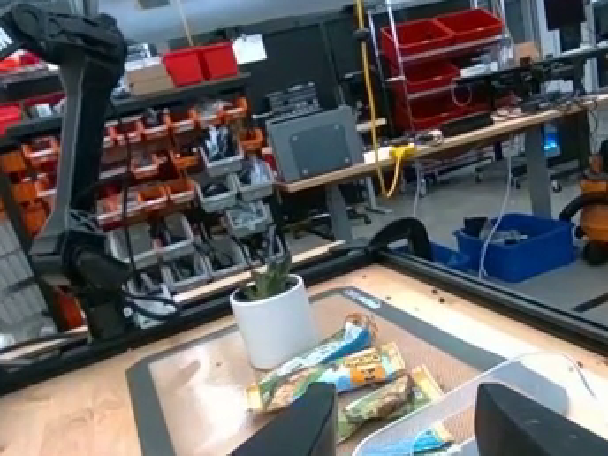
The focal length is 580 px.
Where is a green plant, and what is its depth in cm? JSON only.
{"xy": [269, 285], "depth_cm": 56.6}
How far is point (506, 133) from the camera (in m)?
2.713
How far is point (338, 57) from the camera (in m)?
4.883
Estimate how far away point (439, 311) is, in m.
0.603
